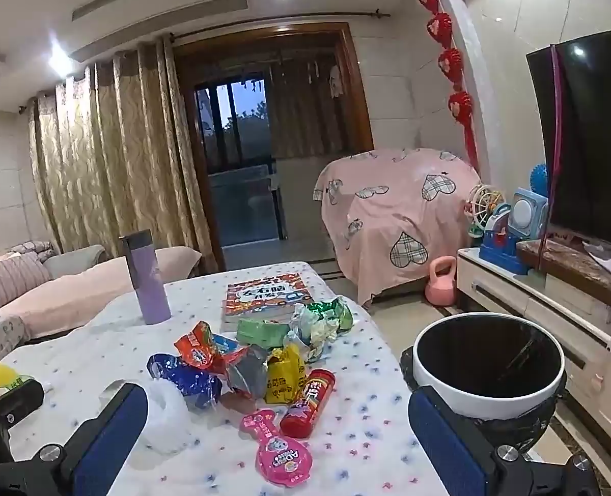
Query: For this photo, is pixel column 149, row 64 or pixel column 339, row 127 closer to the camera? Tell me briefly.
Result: Pixel column 149, row 64 is closer.
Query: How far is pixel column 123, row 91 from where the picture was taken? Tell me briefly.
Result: Estimated at 2.07 m.
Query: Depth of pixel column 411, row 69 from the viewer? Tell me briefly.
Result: Maybe 2.23 m.
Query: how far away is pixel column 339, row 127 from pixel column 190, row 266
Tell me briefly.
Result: About 2.58 m apart.
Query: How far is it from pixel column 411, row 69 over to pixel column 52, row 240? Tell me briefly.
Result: About 3.49 m.
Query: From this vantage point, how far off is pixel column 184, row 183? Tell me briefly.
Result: Looks like 2.29 m.
